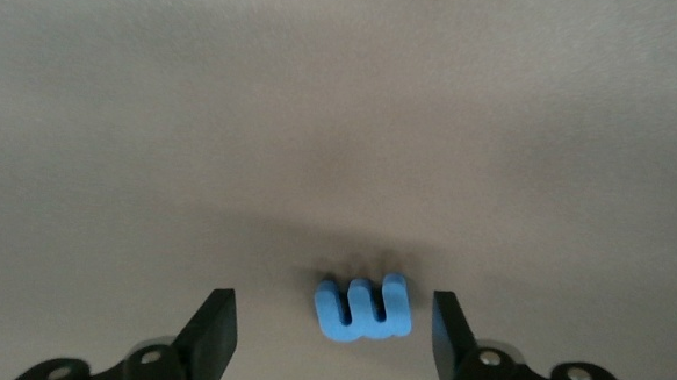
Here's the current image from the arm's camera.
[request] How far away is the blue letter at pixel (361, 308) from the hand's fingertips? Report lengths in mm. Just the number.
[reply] 13
